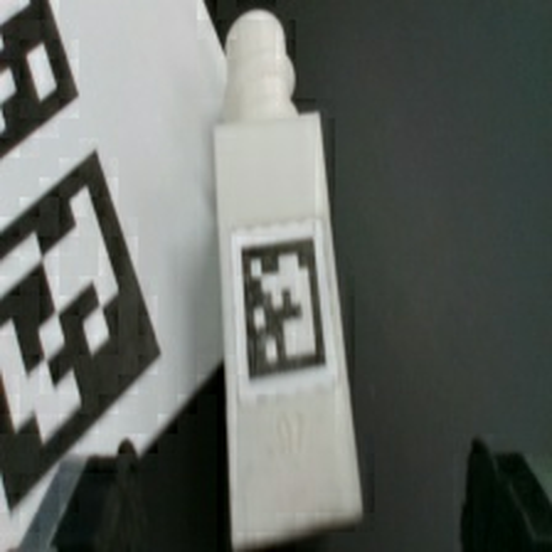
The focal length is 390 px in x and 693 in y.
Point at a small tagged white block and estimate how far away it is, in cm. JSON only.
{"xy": [292, 449], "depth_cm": 9.3}
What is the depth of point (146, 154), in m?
0.139
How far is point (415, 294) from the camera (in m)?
0.137
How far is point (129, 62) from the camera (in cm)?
14.5
